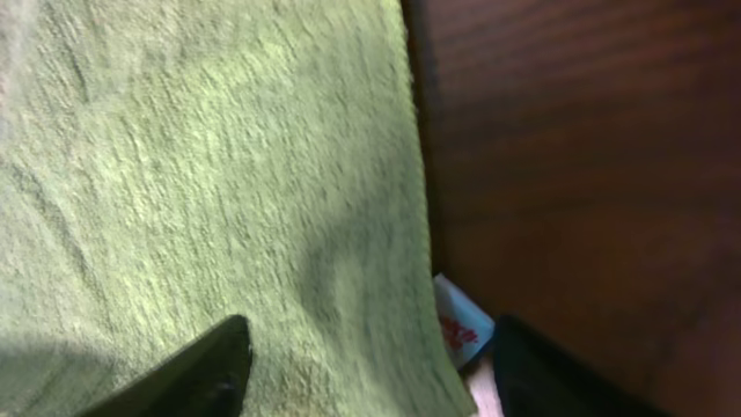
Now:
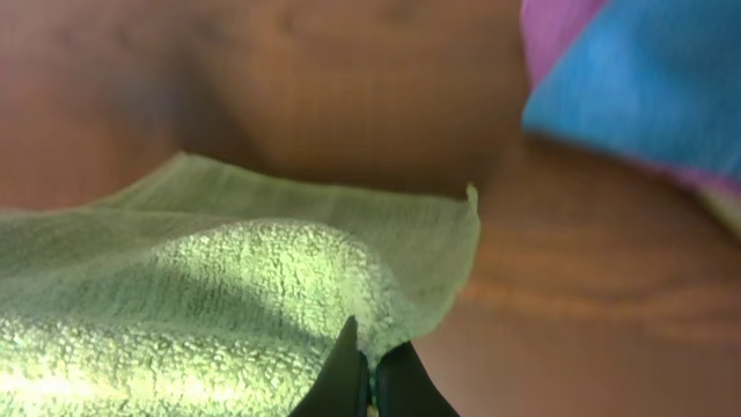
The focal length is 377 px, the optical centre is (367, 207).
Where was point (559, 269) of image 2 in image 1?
out of view
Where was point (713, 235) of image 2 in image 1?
out of view
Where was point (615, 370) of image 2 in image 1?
out of view
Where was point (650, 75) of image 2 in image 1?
out of view
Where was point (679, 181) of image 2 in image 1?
out of view
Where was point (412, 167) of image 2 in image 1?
out of view
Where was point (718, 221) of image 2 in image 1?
out of view
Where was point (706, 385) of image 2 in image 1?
out of view
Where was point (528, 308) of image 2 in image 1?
out of view
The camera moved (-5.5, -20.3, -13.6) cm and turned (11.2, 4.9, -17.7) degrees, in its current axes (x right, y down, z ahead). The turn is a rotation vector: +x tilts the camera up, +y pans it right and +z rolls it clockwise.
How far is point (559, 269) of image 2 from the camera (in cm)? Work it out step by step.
Same point in image 1: out of view, so can't triangulate
Depth by eye ≈ 25.3 cm
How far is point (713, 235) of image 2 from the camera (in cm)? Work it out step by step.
Same point in image 1: out of view, so can't triangulate
Depth by eye ≈ 23.4 cm
